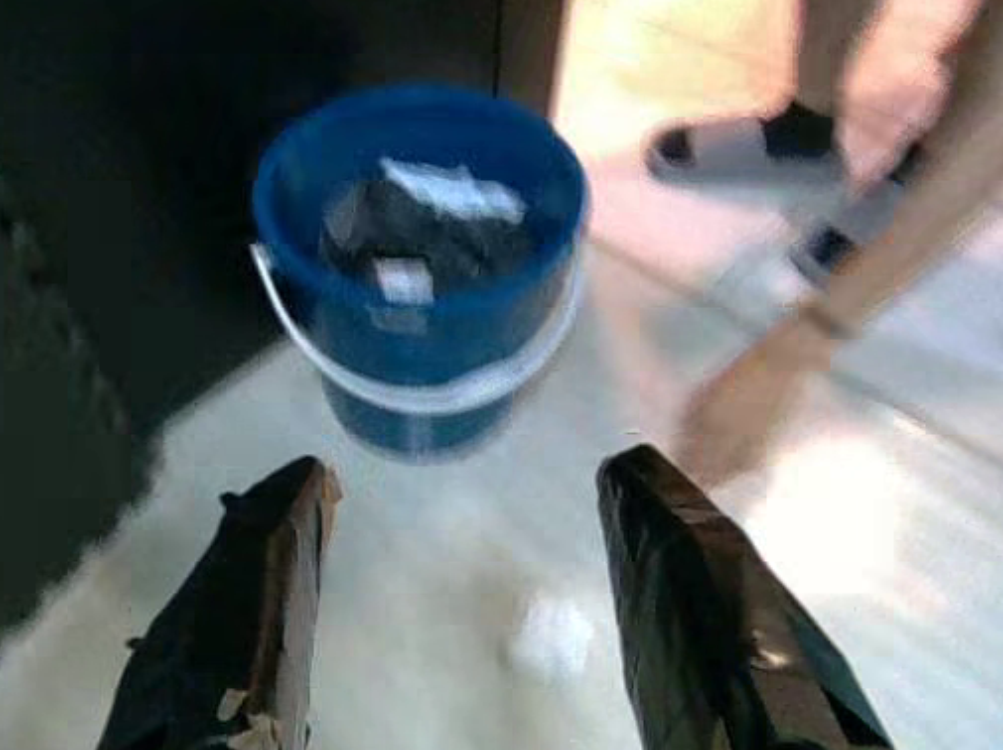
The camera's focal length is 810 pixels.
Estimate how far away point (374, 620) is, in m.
0.736
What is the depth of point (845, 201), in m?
1.061
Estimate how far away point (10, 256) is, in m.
0.530
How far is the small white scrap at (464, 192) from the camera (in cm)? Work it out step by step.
Physical size ~ 11.6 cm
Edges: (397, 185), (521, 198)
Size in pixels = sqrt((521 - 397)**2 + (198 - 185)**2) = 125 px
Depth = focal length * physical size / size in pixels = 810 * 11.6 / 125 = 75.2 cm
